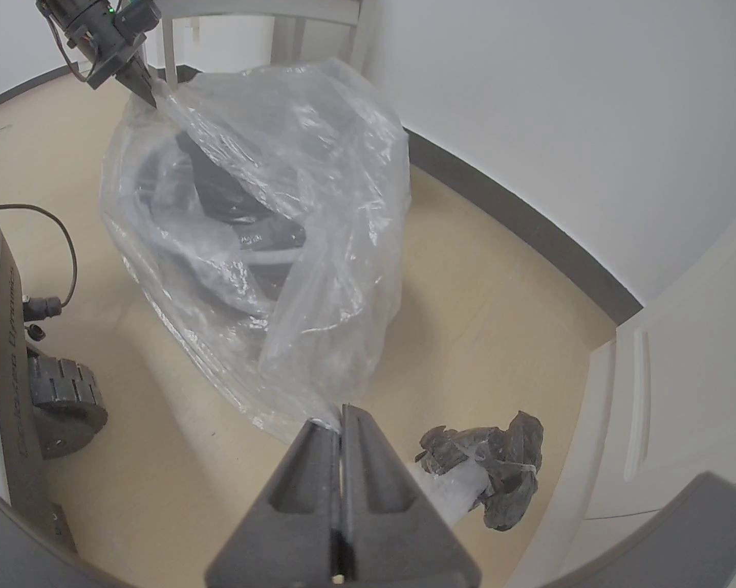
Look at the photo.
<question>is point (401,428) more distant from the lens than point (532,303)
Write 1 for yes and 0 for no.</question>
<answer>0</answer>
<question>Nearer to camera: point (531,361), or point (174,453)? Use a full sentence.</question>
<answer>Of point (531,361) and point (174,453), the camera is closer to point (174,453).</answer>
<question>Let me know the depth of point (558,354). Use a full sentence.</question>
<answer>The range from the camera to point (558,354) is 48.7 centimeters.</answer>
